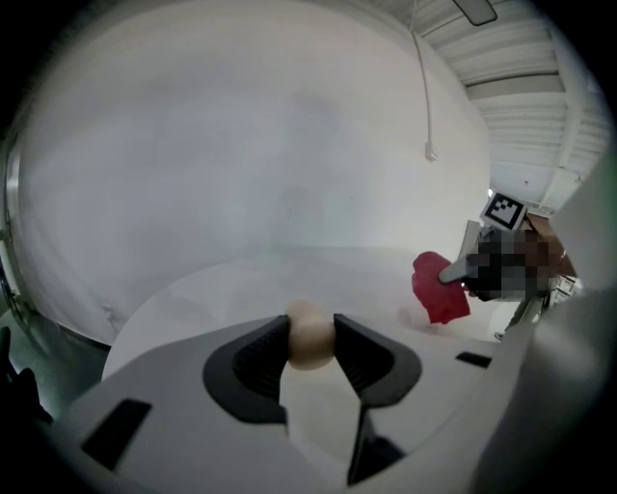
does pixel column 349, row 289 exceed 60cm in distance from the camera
No.
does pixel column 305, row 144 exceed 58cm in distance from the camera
No.
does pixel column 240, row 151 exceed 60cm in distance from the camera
No.
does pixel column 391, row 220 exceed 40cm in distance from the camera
Yes.
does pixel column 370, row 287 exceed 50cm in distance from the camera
No.
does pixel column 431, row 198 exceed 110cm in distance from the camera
No.
